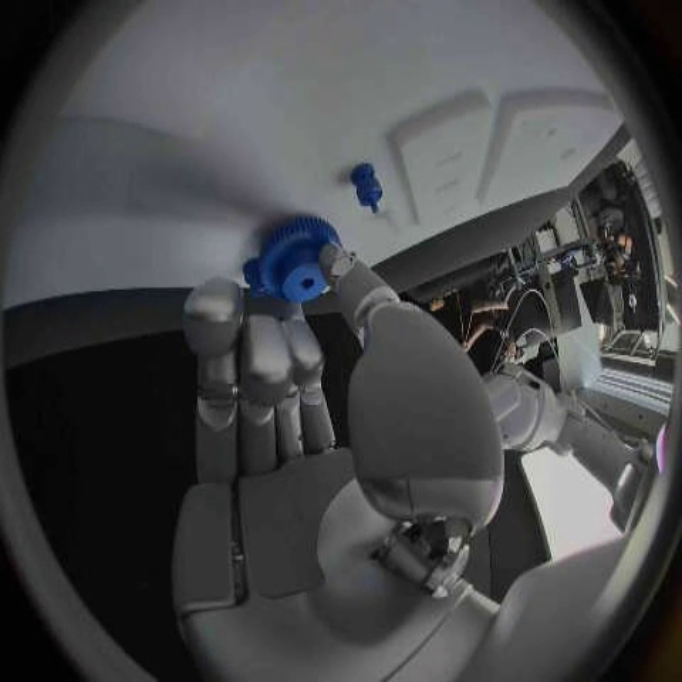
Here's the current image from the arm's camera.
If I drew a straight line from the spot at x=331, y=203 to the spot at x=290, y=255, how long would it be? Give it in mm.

About 37 millimetres.

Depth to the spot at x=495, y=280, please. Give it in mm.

About 1092 millimetres.

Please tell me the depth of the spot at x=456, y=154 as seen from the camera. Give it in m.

About 0.076 metres.

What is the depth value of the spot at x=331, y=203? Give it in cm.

About 10.9 centimetres.

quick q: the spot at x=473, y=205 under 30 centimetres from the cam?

Yes.

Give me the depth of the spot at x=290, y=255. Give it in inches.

About 4.5 inches.

